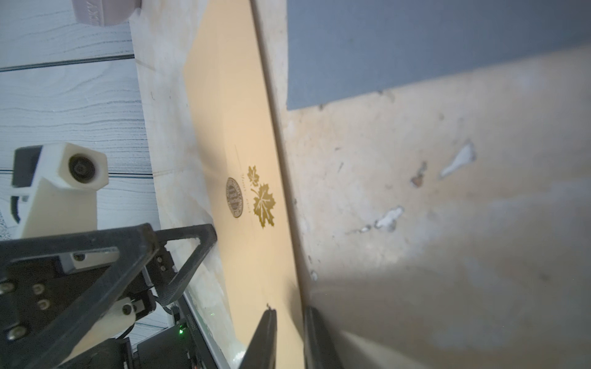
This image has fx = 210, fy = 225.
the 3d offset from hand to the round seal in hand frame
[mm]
38 millimetres to the left; 33 millimetres up; 56 millimetres forward

